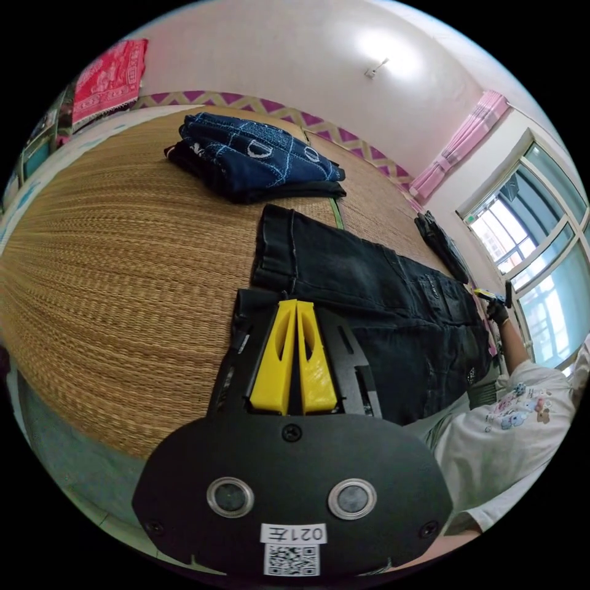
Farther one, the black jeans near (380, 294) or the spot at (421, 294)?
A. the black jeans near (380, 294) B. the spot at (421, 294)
B

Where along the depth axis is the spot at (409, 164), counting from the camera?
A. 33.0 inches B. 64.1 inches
B

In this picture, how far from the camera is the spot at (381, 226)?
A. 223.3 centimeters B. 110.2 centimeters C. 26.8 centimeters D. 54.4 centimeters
D

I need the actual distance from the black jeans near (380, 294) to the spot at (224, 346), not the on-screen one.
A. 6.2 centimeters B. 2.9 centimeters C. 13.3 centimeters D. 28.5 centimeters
D

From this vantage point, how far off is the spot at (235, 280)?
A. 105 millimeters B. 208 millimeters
B

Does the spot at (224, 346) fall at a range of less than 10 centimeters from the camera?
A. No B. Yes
A

